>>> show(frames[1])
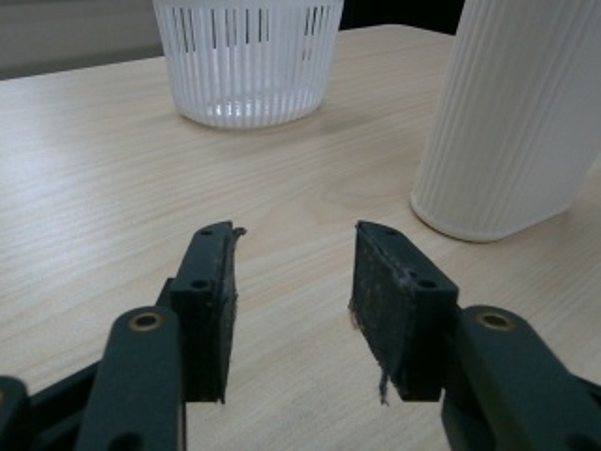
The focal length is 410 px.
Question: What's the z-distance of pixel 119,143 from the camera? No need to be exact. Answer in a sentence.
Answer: The depth is 11 inches.

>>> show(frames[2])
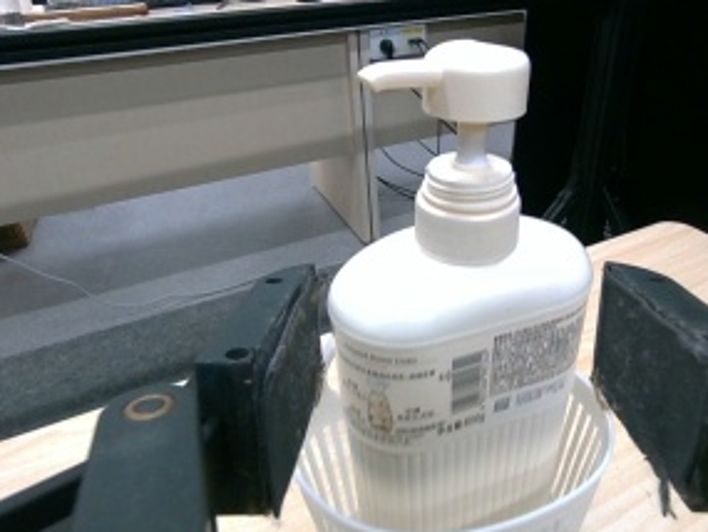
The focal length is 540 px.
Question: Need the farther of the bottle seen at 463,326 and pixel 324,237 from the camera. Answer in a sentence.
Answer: The more distant is pixel 324,237.

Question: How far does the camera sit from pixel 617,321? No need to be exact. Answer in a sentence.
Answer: It's roughly 4 inches from the lens.

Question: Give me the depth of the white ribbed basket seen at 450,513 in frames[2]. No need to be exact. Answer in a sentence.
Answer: The white ribbed basket seen at 450,513 in frames[2] sits about 9 inches away.

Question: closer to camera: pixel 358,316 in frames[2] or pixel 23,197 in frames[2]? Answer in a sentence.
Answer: It looks like pixel 358,316 in frames[2] is nearer.

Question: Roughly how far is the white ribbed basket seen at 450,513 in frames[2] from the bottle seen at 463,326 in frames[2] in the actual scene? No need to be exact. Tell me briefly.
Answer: Around 4 inches, point to point.

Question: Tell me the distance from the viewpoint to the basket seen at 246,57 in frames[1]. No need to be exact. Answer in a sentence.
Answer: Its depth is about 11 inches.

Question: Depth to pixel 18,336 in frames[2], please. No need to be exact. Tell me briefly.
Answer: 62 inches, roughly.

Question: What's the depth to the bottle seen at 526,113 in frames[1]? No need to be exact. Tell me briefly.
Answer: About 7 inches.

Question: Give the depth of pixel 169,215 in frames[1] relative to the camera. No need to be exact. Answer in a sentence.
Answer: It's roughly 9 inches from the lens.

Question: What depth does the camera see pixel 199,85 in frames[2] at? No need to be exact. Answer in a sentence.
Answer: Its depth is about 56 inches.

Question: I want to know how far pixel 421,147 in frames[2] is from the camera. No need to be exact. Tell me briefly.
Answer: Around 85 inches.

